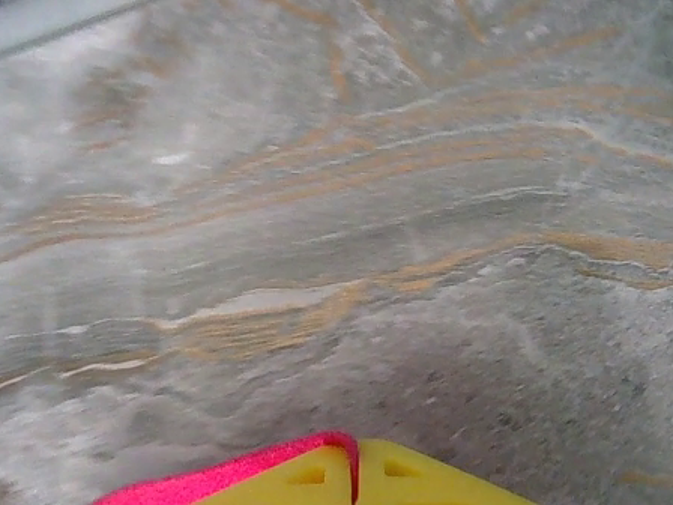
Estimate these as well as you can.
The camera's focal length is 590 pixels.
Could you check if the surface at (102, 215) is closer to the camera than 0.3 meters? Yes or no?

Yes

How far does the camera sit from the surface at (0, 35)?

0.230 meters

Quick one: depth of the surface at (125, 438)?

0.198 meters

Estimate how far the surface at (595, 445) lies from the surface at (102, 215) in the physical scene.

0.171 meters

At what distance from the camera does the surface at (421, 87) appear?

0.169 meters

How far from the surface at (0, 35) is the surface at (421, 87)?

0.172 meters

